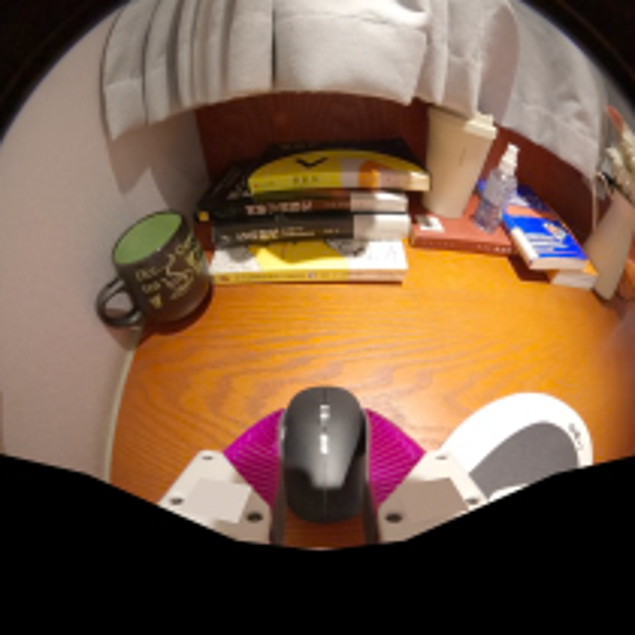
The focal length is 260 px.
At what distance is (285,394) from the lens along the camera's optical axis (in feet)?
0.70

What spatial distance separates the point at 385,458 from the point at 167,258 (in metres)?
0.21

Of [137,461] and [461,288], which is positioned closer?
[137,461]

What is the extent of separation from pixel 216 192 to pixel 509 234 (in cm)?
41.2

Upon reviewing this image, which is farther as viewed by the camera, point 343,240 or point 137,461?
point 343,240

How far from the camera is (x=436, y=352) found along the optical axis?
230 millimetres

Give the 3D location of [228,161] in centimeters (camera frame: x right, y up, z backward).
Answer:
(-15.1, 26.0, -37.0)

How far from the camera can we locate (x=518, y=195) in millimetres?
331

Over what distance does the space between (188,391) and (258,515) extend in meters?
0.18

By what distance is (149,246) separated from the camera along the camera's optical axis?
0.623ft

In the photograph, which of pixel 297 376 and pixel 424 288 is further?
pixel 424 288

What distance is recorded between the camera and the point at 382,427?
13.0 centimetres

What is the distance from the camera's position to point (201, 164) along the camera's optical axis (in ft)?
1.17

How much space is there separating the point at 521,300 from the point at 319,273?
0.26 m

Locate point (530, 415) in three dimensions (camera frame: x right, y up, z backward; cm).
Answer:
(20.6, -9.8, -17.7)

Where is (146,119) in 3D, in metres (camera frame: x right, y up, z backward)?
(-0.182, 0.206, -0.167)

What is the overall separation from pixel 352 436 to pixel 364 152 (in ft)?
1.07

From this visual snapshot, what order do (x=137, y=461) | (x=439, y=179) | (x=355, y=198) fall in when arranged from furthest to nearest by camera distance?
(x=439, y=179) → (x=355, y=198) → (x=137, y=461)

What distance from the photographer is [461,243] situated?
0.985 feet

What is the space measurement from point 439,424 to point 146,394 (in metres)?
0.27

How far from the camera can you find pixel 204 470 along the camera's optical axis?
86 millimetres

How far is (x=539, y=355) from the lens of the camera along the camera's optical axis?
0.709 feet

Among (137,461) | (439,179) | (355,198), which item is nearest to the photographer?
(137,461)
